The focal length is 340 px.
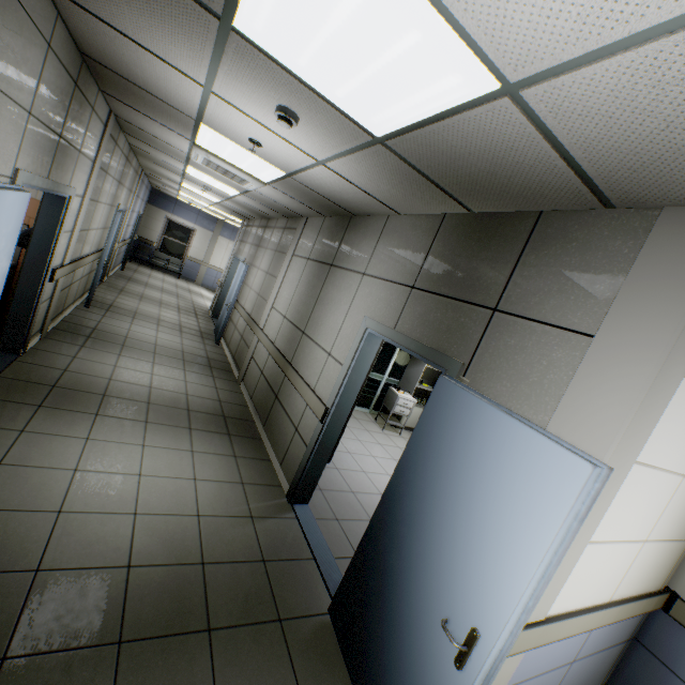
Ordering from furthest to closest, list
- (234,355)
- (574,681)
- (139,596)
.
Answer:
(234,355)
(574,681)
(139,596)

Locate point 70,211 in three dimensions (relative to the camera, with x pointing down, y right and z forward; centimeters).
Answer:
(-160, -333, 419)

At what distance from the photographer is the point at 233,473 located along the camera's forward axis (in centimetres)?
382

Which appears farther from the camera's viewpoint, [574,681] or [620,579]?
[574,681]

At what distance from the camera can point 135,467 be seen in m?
3.29

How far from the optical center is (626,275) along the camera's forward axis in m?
1.70

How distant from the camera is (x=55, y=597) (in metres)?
2.01

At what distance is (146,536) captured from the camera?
104 inches

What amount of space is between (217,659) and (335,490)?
2.38 m

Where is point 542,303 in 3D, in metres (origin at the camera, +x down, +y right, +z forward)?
(-0.23, 1.20, 2.05)

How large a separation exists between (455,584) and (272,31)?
2.91 metres

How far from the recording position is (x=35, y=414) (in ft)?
11.2

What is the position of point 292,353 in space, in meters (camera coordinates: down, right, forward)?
(0.16, -0.71, 4.87)

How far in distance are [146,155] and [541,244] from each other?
7704 mm

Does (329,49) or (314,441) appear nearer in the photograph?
(329,49)

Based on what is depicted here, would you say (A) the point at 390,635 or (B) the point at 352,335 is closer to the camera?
(A) the point at 390,635

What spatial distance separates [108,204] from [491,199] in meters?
7.16

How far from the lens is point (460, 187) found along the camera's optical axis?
2375 mm

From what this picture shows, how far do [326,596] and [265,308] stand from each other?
4.70 m

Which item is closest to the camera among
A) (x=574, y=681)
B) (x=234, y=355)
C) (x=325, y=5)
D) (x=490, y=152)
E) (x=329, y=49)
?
(x=325, y=5)

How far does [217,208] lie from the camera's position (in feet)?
36.9

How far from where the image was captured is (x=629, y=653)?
9.62 ft

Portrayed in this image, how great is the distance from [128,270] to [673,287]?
49.1 feet
